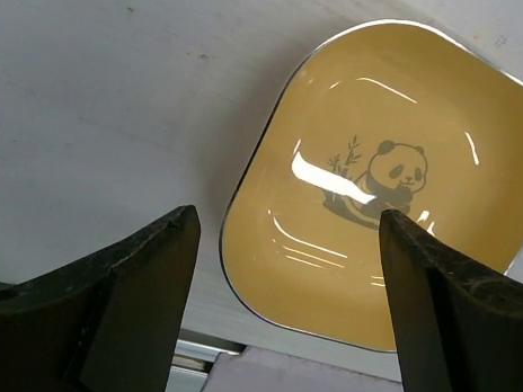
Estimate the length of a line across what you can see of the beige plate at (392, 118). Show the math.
True span ≈ 15.1 cm
Edges: (301, 330), (474, 56)
Span in the image = √((474 − 301)² + (330 − 56)²) = 324 px
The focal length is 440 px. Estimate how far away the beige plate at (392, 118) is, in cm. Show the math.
Distance from the camera = focal length × true span ÷ span in the image = 440 × 15.1 ÷ 324 = 20.5 cm
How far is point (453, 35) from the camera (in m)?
0.210
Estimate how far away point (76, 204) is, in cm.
20.0
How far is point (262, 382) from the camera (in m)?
0.255
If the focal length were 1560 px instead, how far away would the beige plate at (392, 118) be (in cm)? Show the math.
Distance from the camera = focal length × true span ÷ span in the image = 1560 × 15.1 ÷ 324 = 72.7 cm
